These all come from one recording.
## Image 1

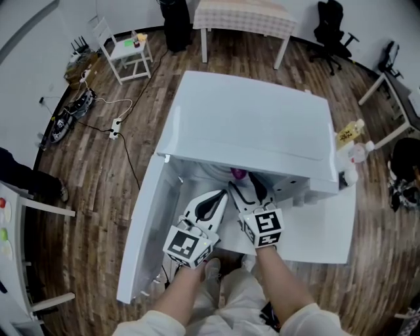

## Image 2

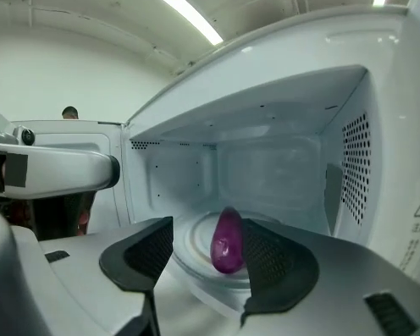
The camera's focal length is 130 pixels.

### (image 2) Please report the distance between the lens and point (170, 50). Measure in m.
approx. 1.87 meters

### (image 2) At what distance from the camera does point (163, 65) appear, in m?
approx. 2.27 meters

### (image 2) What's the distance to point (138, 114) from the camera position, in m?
approx. 0.16 meters

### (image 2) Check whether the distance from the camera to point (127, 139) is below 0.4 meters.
yes

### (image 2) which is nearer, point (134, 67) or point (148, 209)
point (148, 209)

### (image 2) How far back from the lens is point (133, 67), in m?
approx. 1.78 meters

